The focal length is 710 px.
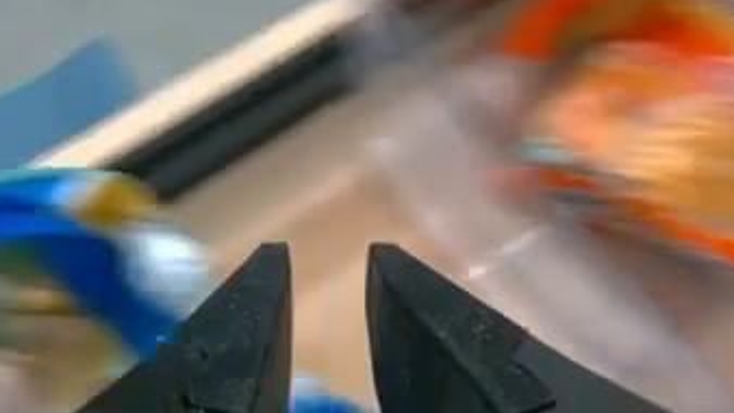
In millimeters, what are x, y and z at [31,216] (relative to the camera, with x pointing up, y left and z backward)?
(-2, 67, -133)

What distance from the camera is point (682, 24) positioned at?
245mm

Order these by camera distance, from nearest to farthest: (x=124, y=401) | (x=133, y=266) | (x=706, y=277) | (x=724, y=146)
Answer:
(x=124, y=401) < (x=133, y=266) < (x=724, y=146) < (x=706, y=277)

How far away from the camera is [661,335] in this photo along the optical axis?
253 millimetres

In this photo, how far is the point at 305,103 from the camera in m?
0.259

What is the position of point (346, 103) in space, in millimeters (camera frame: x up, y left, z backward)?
(39, 9, -266)

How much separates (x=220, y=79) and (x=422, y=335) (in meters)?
0.191

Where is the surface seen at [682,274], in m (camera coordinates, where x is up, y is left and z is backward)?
(-0.023, -0.107, -0.261)

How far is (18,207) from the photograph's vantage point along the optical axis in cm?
13.4

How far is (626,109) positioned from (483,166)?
0.167 feet

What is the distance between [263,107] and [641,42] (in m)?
0.131

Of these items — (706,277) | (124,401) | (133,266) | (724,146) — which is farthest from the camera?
(706,277)

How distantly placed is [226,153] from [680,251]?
156 millimetres

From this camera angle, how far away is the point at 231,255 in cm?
24.1

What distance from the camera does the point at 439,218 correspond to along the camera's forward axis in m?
0.256

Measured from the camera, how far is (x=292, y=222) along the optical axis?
24.8 cm

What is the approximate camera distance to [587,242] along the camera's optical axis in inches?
10.21

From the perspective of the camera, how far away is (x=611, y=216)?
24.7 cm

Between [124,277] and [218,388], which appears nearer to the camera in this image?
[218,388]

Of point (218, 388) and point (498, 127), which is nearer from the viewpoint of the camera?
point (218, 388)

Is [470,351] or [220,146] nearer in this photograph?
[470,351]

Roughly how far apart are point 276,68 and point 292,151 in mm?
31

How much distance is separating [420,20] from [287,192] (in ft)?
0.280
